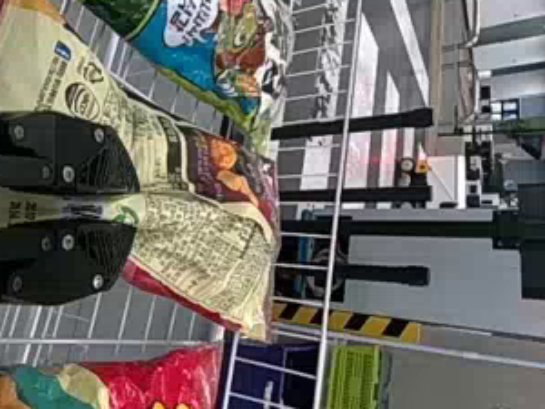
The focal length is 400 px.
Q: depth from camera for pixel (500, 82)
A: 28.7 feet.
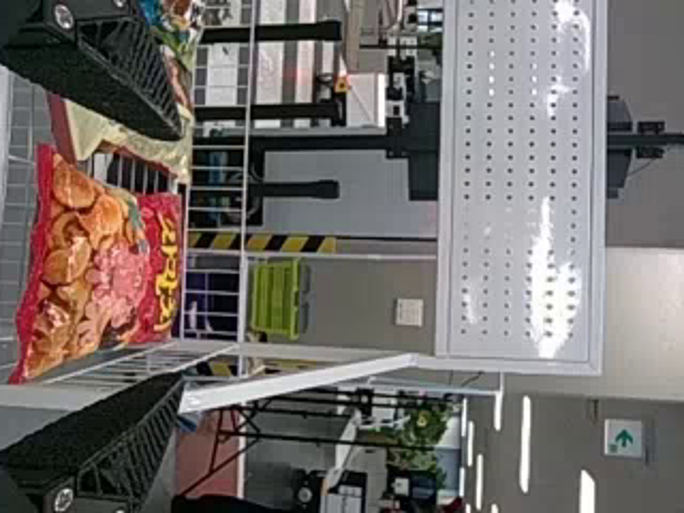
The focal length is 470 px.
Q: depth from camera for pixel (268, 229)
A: 7.8 feet.
